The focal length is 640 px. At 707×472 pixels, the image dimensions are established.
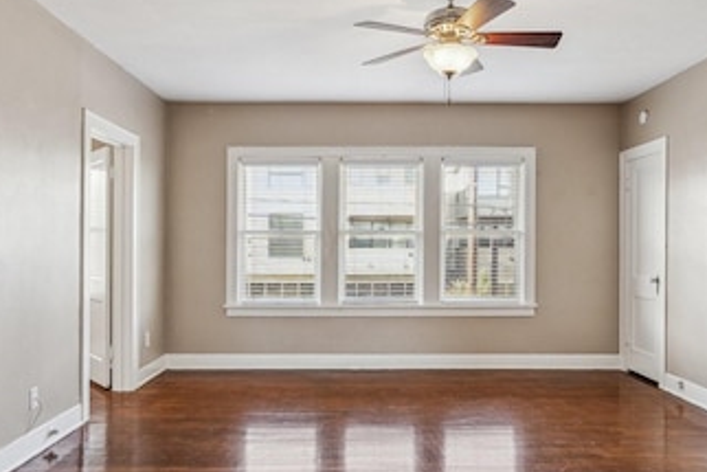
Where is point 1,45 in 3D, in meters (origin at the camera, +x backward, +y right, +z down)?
(-3.50, -1.81, -0.98)

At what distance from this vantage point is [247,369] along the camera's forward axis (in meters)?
6.14

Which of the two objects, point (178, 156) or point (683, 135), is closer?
point (683, 135)

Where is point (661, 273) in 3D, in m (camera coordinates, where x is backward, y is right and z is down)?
(-5.25, 2.67, 0.33)

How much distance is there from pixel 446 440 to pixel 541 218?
290 centimetres

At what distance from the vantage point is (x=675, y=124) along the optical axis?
505cm

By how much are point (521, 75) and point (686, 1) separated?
5.42ft

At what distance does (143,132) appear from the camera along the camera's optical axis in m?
5.63

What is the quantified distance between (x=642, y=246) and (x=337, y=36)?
3423 millimetres

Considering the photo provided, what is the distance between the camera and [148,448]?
12.7 ft

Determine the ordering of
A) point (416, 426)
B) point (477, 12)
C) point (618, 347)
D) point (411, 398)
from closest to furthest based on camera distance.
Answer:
point (477, 12) → point (416, 426) → point (411, 398) → point (618, 347)

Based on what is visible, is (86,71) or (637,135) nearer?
(86,71)

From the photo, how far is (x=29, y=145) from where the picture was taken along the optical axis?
375 cm

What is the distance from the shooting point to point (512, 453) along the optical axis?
3.63 m

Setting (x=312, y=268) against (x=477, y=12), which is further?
(x=312, y=268)

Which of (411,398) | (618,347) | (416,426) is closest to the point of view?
(416,426)

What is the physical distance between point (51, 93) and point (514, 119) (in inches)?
157

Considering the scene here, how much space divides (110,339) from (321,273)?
1943mm

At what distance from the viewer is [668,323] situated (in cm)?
513

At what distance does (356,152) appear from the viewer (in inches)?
244

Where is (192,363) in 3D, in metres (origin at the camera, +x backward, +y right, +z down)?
(-6.22, -1.53, 1.24)

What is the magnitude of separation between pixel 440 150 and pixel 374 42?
79.9 inches

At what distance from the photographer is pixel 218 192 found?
6.26 m
